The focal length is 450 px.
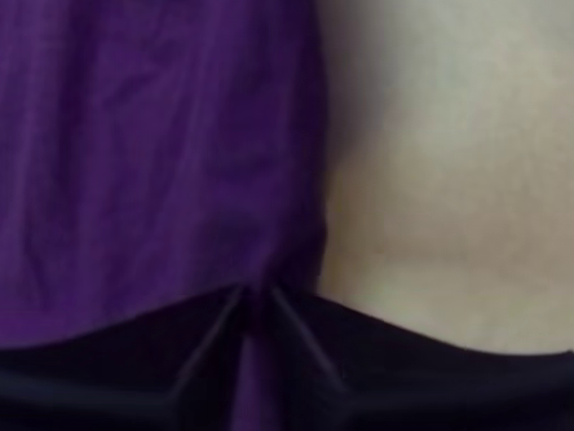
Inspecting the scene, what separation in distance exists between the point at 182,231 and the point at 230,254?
2.0 cm

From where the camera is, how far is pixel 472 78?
0.362 feet

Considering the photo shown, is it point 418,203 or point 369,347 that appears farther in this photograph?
point 418,203

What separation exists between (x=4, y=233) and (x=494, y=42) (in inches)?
9.11

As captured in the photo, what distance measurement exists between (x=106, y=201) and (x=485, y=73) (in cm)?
13.7

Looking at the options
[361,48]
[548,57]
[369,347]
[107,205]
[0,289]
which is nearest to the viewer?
[369,347]

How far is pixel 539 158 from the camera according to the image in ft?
0.344

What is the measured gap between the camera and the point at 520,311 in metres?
0.111

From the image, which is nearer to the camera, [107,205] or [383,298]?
[383,298]

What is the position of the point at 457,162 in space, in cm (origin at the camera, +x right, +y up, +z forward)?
(4.7, 1.4, 11.5)

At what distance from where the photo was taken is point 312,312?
0.078 m

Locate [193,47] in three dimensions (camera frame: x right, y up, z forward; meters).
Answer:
(-0.030, 0.055, 0.136)

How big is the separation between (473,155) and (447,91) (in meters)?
0.019

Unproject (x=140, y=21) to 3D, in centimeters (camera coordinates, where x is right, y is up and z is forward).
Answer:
(-5.3, 7.0, 14.3)

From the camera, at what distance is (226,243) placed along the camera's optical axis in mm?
133

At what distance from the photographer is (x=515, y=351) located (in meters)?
0.112

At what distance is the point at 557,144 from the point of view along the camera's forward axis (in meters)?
0.102

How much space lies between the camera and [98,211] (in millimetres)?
161

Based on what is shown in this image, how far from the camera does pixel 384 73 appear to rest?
0.396 feet

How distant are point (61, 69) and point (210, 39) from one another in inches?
2.93

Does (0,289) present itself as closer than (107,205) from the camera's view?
No

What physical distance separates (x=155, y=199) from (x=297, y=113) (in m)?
0.061

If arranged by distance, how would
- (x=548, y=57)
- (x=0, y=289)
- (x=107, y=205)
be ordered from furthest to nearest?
(x=0, y=289)
(x=107, y=205)
(x=548, y=57)
